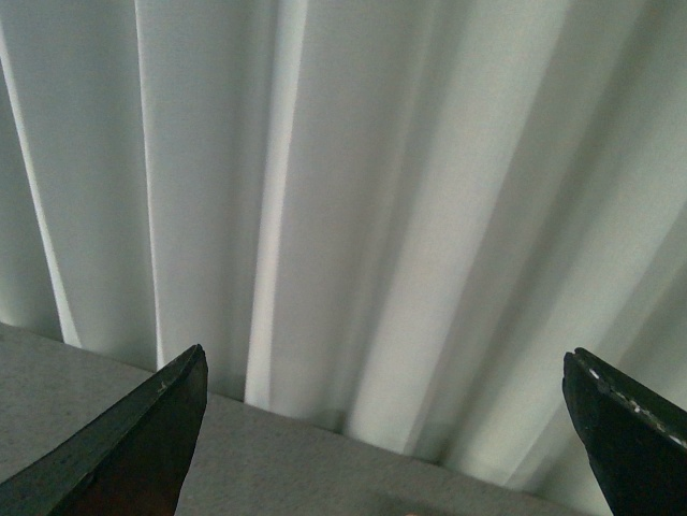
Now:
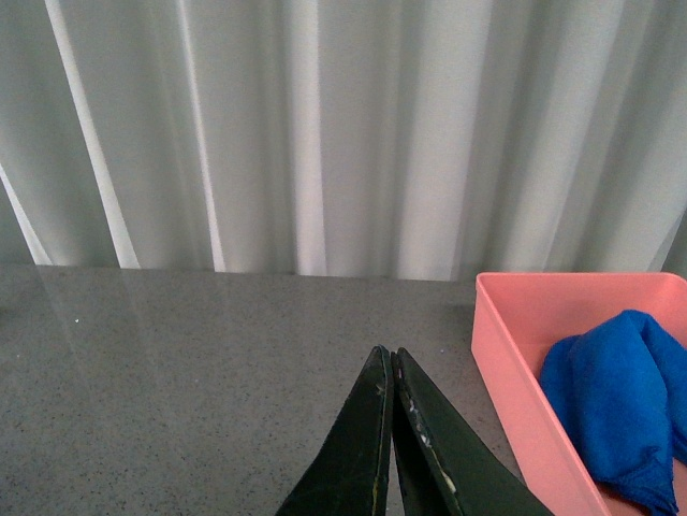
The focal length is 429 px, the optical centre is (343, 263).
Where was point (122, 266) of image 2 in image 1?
[65, 340]
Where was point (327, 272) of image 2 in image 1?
[270, 405]
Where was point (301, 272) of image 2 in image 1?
[245, 398]
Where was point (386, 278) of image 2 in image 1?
[333, 433]
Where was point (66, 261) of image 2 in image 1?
[10, 318]
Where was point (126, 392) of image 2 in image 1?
out of view
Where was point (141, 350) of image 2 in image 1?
hidden
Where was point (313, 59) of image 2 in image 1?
[277, 209]
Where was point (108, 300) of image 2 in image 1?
[26, 390]
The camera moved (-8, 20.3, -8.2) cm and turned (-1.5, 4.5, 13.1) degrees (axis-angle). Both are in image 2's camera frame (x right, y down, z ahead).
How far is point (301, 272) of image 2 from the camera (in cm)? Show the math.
Match in image 1: (245, 398)
Lens distortion: small
With the camera's turn undone = (245, 398) rotated by (1.5, -4.5, -13.1) degrees = (243, 411)
Parallax in y = 411 - 272 = 139 px
Pixels from centre = 411 - 263 = 148 px
Depth = (focal length × move down - pixels from centre × move ahead) / parallax = (429 × 20.3 - 148 × (-8.2)) / 139 = (8708.7 - (-1213.6)) / 139 = 9922.3 / 139 = 71.4 cm
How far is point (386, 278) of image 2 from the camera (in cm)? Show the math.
Match in image 1: (333, 433)
Lens distortion: small
With the camera's turn undone = (333, 433) rotated by (1.5, -4.5, -13.1) degrees = (337, 422)
Parallax in y = 422 - 278 = 144 px
Pixels from centre = 422 - 263 = 159 px
Depth = (focal length × move down - pixels from centre × move ahead) / parallax = (429 × 20.3 - 159 × (-8.2)) / 144 = (8708.7 - (-1303.8)) / 144 = 10012.5 / 144 = 69.5 cm
